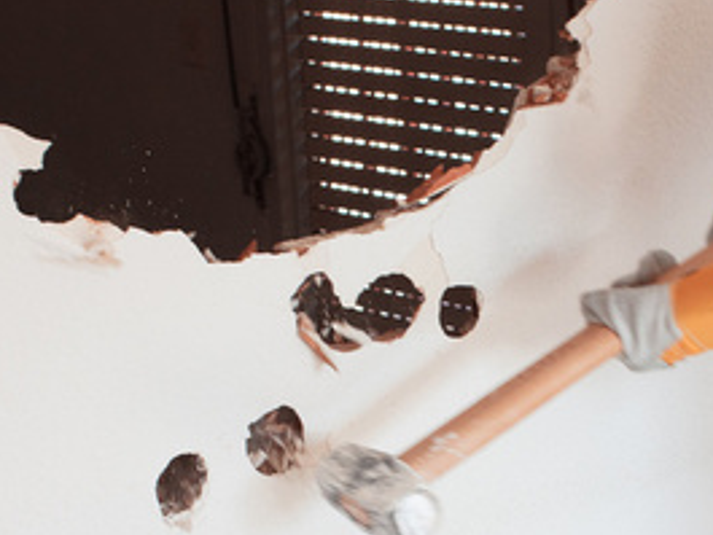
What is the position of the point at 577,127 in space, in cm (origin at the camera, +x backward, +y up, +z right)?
(-164, 15, 23)

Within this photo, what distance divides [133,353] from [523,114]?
460mm

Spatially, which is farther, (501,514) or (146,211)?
(501,514)

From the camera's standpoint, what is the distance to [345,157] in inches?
58.8

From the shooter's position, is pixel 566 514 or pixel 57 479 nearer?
pixel 57 479

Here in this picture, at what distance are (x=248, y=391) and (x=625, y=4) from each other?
557mm

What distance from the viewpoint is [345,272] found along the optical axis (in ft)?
4.96

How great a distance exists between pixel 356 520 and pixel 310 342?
0.19 m

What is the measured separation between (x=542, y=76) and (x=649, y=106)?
6.4 inches

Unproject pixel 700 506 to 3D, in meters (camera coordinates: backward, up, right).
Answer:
(-1.86, -0.29, 0.41)

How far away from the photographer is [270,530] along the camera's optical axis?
1.53 m

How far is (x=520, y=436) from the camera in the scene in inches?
66.2

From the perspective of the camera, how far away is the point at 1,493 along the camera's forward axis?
1.38 meters

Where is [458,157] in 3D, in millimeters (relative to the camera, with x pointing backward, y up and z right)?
(-1564, 109, 101)

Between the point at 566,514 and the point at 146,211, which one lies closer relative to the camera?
the point at 146,211

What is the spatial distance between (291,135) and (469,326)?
0.99 ft

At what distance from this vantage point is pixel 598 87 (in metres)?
1.63

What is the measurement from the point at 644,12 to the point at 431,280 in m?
0.37

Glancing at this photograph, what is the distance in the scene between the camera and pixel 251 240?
146 cm

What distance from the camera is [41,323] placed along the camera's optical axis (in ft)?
4.48

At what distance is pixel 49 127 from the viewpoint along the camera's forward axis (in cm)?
133
